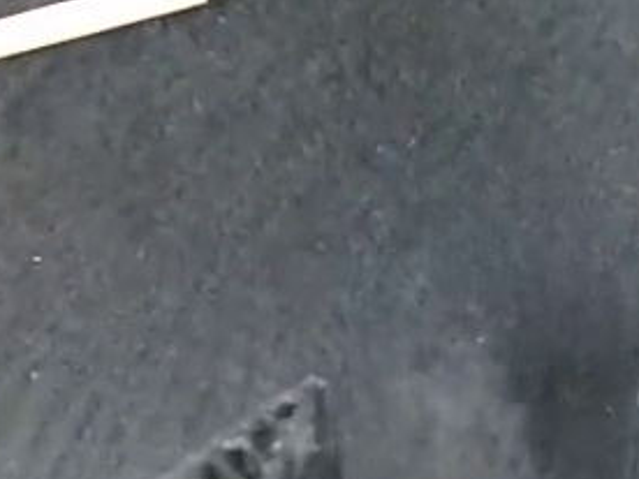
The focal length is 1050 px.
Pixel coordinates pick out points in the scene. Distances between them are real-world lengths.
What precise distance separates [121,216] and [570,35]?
0.264 ft

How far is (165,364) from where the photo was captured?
0.17 m

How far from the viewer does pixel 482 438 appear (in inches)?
6.42

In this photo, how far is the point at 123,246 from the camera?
7.02 inches

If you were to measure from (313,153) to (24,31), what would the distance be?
0.06 metres

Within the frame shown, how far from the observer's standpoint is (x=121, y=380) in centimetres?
17.4

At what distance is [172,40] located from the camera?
0.18 meters

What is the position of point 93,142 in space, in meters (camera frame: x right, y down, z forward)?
(-0.038, -0.016, 0.182)

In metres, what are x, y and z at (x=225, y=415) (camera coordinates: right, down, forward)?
(-0.015, 0.028, 0.171)

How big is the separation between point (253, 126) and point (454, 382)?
0.179 feet

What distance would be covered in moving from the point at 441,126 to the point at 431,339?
0.116 feet

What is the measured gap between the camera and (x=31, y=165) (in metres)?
0.18

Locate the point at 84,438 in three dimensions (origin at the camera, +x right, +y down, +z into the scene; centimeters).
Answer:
(-3.8, 3.2, 17.4)

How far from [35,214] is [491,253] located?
76 millimetres

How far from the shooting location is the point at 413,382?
0.546 feet

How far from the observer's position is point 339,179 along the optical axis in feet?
0.57

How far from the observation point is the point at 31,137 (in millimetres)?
184

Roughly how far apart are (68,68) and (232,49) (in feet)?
0.09
